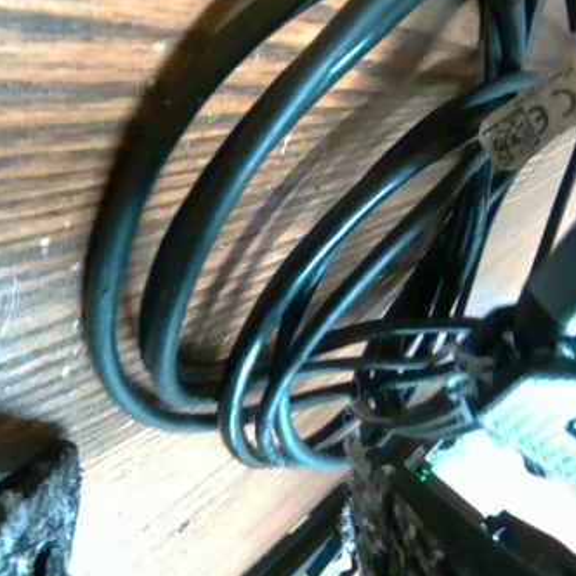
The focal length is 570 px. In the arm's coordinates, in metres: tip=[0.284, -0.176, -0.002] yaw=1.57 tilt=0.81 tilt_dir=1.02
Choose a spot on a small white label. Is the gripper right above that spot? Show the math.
Small white label: pixel (505, 130)
Where the gripper would land: (157, 408)
Gap right in the image ≈ 0.071 m
Gap up in the image ≈ 0.035 m
Image right, in the arm's axes = (cos(yaw), sin(yaw)) = (cos(1.57), sin(1.57)) = (0.001, 1.000)
Image up, in the arm's axes = (-sin(yaw), cos(yaw)) = (-1.000, 0.001)
Move = gap right × image right + gap up × image up = 0.071 × (0.001, 1.000) + 0.035 × (-1.000, 0.001) = (-0.035, 0.071) m
Target = tip + move = (0.284, -0.176) + (-0.035, 0.071) = (0.249, -0.105) m
Length of the move = √((-0.035)² + 0.071²) = 0.079 m
Lined up (within 0.02 m)? 0.079 ≥ 0.02, so no
